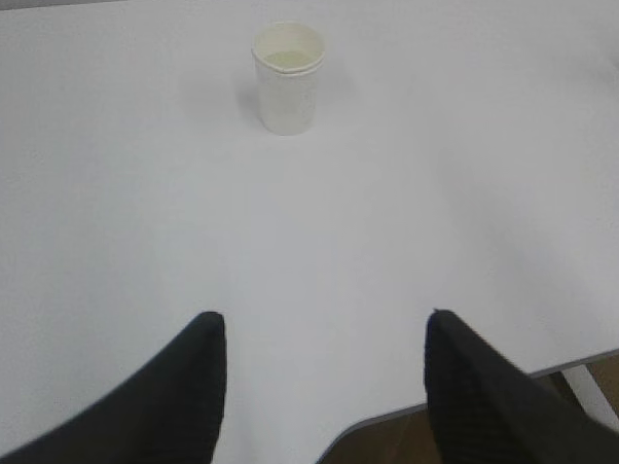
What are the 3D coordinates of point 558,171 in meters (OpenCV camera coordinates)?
(0.239, -0.058, 0.483)

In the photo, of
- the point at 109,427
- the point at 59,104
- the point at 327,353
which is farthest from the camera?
the point at 59,104

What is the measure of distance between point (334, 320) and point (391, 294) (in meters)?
0.050

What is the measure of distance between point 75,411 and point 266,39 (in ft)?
1.105

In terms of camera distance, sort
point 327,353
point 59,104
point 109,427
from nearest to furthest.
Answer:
point 109,427 < point 327,353 < point 59,104

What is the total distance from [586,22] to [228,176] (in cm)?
52.4

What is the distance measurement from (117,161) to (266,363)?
0.790 feet

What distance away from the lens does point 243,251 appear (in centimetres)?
41.2

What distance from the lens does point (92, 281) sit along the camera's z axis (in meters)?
0.390

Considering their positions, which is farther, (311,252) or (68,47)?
(68,47)

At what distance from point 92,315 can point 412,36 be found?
1.566 ft

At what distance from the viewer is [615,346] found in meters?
0.375

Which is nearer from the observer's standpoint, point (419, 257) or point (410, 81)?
point (419, 257)

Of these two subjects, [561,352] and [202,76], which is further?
[202,76]

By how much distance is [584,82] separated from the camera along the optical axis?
57.1 centimetres

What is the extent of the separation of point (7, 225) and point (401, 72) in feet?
1.373

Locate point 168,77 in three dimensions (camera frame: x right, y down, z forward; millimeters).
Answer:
(-152, -166, 544)

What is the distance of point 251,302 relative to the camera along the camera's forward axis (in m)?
0.384

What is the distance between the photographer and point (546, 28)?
63.7 cm

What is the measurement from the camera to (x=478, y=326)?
0.379 metres

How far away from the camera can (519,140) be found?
508 mm

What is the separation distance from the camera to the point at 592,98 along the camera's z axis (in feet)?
1.819

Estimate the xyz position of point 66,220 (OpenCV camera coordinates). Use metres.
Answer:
(-0.200, -0.010, 0.423)
